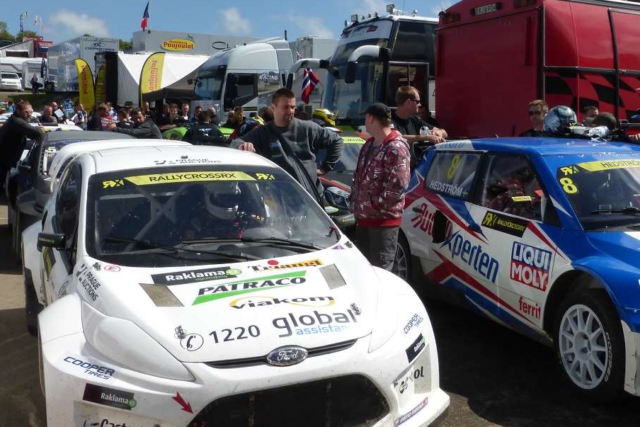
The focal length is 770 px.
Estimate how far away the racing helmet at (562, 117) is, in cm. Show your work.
Edge pixels: (544, 120), (577, 120)
Actual size ~ 34.7 cm
Size in the image = 577 - 544 = 33 px
Distance = focal length * actual size / size in the image = 770 * 34.7 / 33 = 809.7 cm
